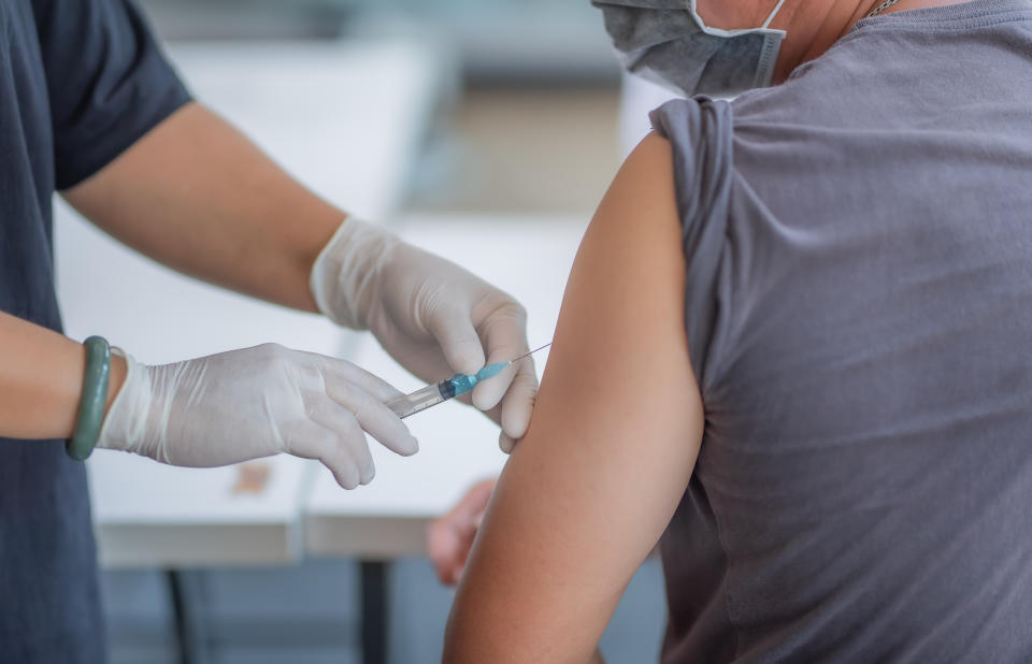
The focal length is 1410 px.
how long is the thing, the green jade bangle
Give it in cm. 6.8 cm
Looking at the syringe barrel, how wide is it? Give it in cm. 1.2 cm
